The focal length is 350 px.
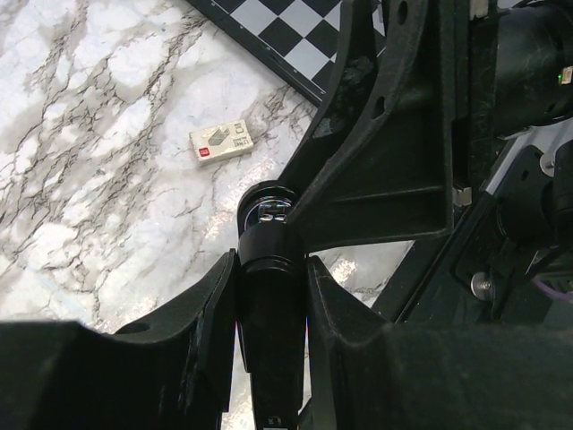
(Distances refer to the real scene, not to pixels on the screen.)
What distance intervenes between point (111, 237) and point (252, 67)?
22.3 cm

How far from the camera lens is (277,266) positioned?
0.123m

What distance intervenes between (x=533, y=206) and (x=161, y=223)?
35.4 cm

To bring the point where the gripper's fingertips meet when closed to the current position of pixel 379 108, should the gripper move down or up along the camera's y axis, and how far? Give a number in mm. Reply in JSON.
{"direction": "up", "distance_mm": 63}

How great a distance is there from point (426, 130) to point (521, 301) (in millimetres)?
320

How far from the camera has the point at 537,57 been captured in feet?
0.476

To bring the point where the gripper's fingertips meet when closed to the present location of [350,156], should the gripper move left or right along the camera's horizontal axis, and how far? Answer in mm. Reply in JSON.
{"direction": "right", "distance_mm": 32}

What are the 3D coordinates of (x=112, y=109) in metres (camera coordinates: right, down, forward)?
(-0.168, -0.104, 0.331)

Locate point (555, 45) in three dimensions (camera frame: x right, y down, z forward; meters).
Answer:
(0.112, -0.073, 0.146)

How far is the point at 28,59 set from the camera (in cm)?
32.5

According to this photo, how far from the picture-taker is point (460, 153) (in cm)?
15.9

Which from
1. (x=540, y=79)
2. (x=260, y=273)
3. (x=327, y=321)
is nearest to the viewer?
(x=327, y=321)

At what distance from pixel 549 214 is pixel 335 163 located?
0.932 feet

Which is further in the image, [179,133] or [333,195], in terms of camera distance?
[179,133]

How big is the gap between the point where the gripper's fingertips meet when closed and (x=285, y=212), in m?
0.028

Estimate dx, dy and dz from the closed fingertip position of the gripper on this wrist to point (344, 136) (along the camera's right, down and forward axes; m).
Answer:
(0.036, -0.063, 0.041)

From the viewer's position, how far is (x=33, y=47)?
0.329 metres

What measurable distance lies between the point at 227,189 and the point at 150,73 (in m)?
0.142

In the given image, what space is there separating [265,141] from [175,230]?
0.408ft

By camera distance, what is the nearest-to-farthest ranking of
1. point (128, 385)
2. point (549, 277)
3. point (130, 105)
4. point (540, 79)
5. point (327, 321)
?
point (128, 385) < point (327, 321) < point (540, 79) < point (130, 105) < point (549, 277)

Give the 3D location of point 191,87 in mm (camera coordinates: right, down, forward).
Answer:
(-99, -133, 352)

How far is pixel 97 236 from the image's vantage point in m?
0.303

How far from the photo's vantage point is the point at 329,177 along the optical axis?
152 millimetres

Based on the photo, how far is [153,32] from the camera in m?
0.357

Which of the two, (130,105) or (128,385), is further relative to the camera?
(130,105)

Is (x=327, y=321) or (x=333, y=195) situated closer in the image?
(x=327, y=321)

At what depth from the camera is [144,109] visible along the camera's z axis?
33.7 centimetres
